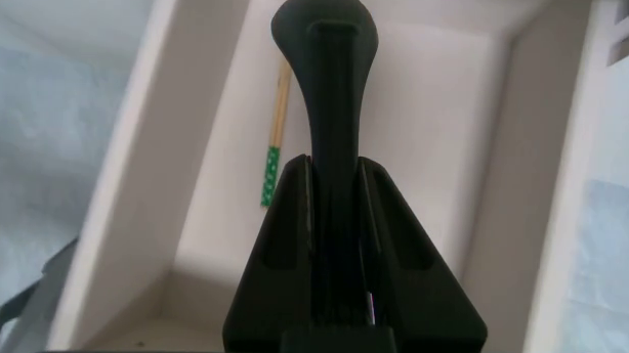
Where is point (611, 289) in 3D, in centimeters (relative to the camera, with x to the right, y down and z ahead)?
(63.2, 24.0, 71.7)

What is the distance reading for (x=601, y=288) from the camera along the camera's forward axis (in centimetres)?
71.9

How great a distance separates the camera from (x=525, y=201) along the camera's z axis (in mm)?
277

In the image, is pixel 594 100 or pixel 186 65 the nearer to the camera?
pixel 594 100

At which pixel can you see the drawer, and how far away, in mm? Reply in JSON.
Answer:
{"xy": [187, 177], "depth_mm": 383}

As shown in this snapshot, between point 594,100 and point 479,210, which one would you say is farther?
point 479,210

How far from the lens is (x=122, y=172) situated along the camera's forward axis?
0.924 feet

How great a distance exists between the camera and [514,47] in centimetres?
35.9

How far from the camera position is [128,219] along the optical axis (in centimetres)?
30.0

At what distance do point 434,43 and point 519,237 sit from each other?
0.24 metres

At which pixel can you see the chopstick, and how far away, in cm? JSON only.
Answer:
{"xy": [278, 126], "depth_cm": 41.8}

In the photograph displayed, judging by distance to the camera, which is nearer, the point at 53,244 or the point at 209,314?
the point at 209,314

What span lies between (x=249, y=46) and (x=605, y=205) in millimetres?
792

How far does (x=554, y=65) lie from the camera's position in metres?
0.28

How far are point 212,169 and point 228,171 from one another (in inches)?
0.79

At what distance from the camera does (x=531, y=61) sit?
0.32 meters

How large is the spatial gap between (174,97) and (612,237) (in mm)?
888

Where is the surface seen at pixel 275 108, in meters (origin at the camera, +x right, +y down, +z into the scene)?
(-0.050, -0.085, 0.420)

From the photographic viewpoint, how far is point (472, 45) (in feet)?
1.28
